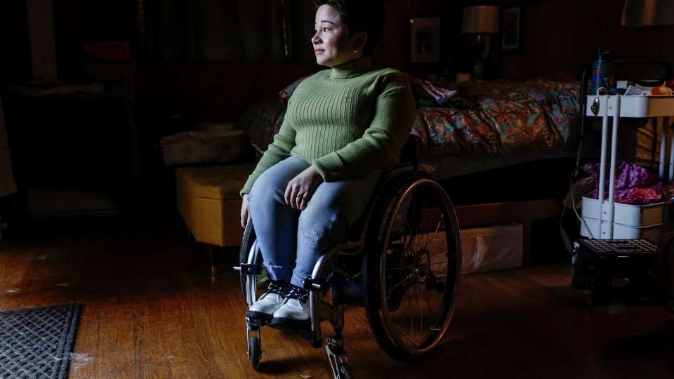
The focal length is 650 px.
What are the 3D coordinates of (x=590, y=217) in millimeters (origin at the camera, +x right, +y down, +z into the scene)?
(1004, 110, 2596)

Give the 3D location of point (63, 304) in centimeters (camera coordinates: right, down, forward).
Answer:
(-97, 41, 231)

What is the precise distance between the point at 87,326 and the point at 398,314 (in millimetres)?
1013

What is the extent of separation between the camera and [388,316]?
161 centimetres

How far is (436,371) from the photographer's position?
5.79ft

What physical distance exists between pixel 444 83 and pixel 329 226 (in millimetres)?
2050

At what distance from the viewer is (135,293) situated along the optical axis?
2457 mm

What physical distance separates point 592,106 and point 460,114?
511 millimetres

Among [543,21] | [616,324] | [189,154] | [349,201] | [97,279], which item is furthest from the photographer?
[543,21]

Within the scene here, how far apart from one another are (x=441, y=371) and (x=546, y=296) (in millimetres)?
804

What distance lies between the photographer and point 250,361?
5.92 ft

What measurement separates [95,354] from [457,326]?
111cm

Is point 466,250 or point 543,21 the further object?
point 543,21

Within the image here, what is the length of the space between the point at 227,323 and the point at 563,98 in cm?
171

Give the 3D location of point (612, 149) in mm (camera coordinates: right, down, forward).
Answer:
(1024, -147, 2434)

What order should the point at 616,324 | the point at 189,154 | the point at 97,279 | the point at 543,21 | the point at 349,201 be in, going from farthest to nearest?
1. the point at 543,21
2. the point at 189,154
3. the point at 97,279
4. the point at 616,324
5. the point at 349,201

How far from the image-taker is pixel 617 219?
2480 mm

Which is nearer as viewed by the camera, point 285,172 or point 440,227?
point 285,172

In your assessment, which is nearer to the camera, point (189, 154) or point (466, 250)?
point (466, 250)

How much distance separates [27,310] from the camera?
2254 mm

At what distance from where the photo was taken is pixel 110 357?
1857mm

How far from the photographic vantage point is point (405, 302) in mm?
2320

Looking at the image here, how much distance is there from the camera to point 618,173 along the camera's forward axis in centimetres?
266
